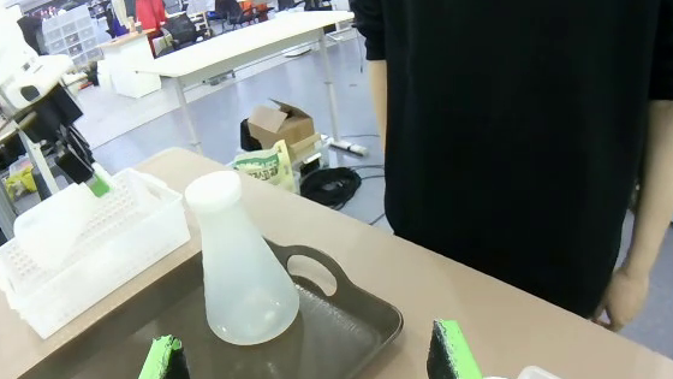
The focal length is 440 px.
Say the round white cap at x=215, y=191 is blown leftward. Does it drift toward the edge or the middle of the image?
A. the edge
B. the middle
A.

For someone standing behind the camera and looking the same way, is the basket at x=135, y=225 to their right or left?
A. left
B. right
A.

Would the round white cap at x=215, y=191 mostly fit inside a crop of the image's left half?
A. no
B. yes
B.

